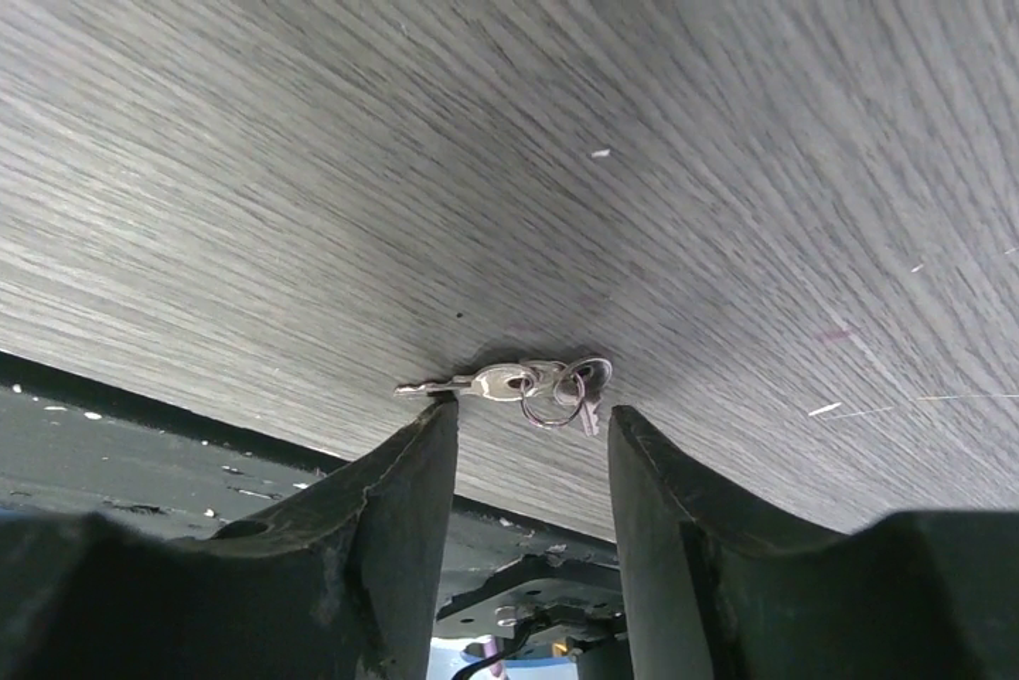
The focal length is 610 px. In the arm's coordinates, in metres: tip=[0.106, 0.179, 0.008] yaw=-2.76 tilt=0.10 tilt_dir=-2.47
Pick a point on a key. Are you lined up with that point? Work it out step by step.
Key: pixel (496, 383)
Spot straight below the gripper: (525, 404)
Offset right in the image ≈ -0.007 m
Offset up in the image ≈ 0.012 m
Image right, in the arm's axes = (cos(yaw), sin(yaw)) = (cos(-2.76), sin(-2.76)) = (-0.928, -0.372)
Image up, in the arm's axes = (-sin(yaw), cos(yaw)) = (0.372, -0.928)
Move = offset right * image right + offset up * image up = -0.007 * (-0.928, -0.372) + 0.012 * (0.372, -0.928) = (0.011, -0.009) m
Goal = tip + move = (0.106, 0.179) + (0.011, -0.009) = (0.117, 0.170) m
Distance to move = sqrt(0.011^2 + (-0.009)^2) = 0.014 m
Lined up (within 0.02 m)? 0.014 < 0.02, so yes
